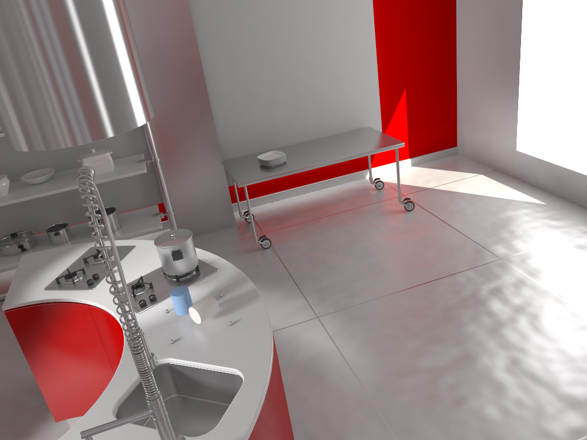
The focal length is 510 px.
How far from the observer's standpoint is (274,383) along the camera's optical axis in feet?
6.19

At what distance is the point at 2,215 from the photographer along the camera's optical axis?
4.46 meters

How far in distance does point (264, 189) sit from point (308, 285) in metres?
1.79

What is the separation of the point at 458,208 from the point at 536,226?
2.34 feet

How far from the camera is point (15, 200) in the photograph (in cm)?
391

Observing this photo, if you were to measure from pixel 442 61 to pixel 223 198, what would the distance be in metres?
2.83

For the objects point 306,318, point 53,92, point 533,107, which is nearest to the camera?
point 53,92

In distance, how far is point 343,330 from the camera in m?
3.37

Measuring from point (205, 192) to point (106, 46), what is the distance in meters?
2.89

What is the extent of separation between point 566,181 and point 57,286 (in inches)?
164

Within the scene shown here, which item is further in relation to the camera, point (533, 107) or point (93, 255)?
point (533, 107)

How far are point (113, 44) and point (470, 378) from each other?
247 centimetres

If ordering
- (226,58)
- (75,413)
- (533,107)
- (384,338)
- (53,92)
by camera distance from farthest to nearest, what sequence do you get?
1. (533,107)
2. (226,58)
3. (384,338)
4. (75,413)
5. (53,92)

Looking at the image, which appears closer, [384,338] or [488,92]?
[384,338]

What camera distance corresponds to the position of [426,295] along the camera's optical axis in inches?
141

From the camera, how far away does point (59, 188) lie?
13.1ft

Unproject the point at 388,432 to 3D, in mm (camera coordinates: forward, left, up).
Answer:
(2581, -482, -1081)

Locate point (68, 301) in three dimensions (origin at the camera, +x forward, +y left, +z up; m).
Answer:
(2.51, 1.11, -0.40)

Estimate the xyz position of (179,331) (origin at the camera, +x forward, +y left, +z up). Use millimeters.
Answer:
(2127, 478, -466)

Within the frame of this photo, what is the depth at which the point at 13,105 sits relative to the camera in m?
2.01

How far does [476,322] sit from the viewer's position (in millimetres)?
3249

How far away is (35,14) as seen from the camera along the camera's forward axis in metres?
1.86
